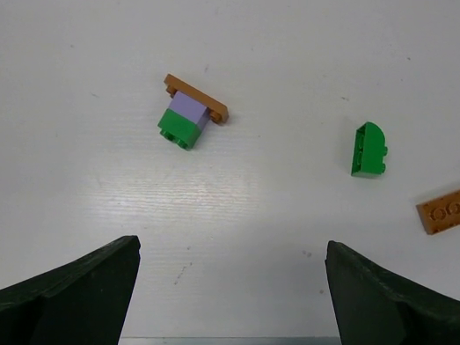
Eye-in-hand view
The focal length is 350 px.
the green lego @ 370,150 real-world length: 48 mm
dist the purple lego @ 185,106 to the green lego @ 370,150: 175 mm
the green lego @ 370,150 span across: 32 mm
